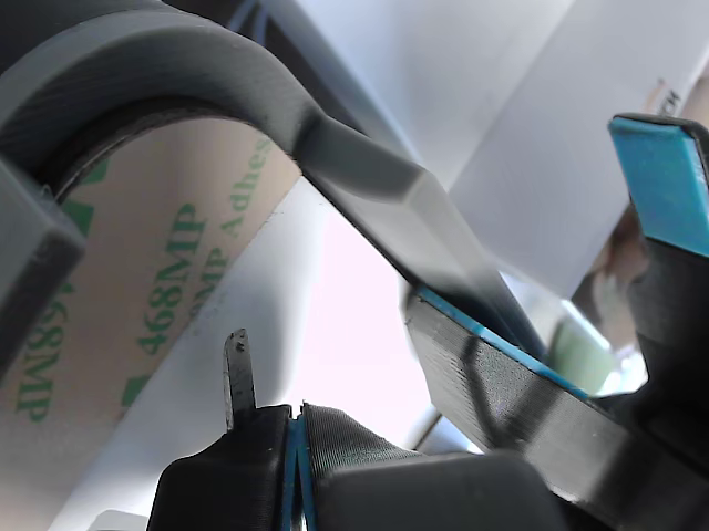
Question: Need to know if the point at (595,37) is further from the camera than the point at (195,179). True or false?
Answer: True

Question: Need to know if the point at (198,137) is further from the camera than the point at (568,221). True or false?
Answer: False

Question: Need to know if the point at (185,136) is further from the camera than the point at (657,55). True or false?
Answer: False

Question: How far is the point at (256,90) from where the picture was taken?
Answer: 10.4 centimeters

